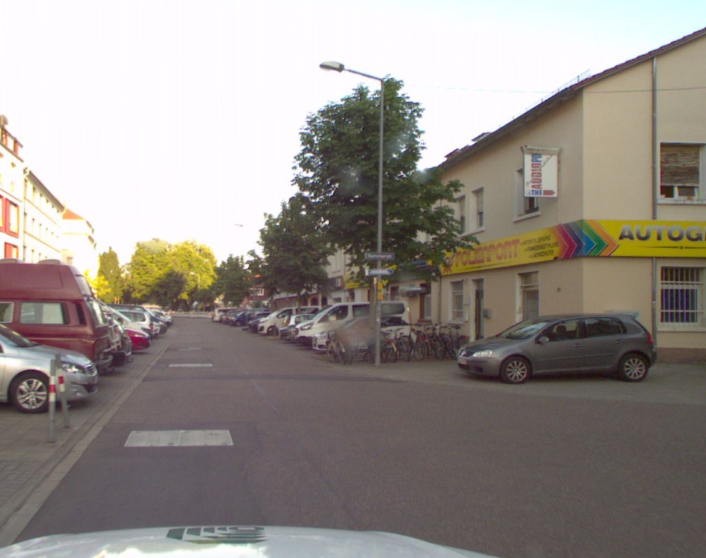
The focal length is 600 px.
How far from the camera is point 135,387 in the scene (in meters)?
12.0

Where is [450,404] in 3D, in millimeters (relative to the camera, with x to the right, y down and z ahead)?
(1506, 2160, 10935)

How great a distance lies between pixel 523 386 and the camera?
46.6 feet

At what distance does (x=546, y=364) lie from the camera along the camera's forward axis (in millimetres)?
14527

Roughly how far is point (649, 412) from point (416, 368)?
708 centimetres

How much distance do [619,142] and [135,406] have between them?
15854 millimetres

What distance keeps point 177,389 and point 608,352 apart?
9.48m

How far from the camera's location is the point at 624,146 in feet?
63.7

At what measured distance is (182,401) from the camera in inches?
388

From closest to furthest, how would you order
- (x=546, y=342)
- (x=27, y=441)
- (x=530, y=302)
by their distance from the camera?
(x=27, y=441) < (x=546, y=342) < (x=530, y=302)

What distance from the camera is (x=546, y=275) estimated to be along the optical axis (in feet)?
68.3

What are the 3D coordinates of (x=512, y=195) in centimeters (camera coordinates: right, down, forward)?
(513, -282, 2291)

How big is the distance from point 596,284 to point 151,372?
12.7m

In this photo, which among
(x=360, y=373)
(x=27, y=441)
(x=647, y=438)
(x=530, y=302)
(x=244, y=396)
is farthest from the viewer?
(x=530, y=302)

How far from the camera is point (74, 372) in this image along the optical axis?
860cm

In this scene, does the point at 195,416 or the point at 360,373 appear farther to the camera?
the point at 360,373

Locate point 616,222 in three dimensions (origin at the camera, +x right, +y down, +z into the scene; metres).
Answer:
(6.94, -1.53, 19.10)

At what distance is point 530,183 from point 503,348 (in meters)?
7.23

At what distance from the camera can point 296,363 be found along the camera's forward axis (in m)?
18.9

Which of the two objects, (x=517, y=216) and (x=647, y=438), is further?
(x=517, y=216)

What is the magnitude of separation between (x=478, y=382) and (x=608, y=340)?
284 cm

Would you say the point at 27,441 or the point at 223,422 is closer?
the point at 27,441

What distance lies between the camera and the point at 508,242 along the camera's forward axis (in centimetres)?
2275
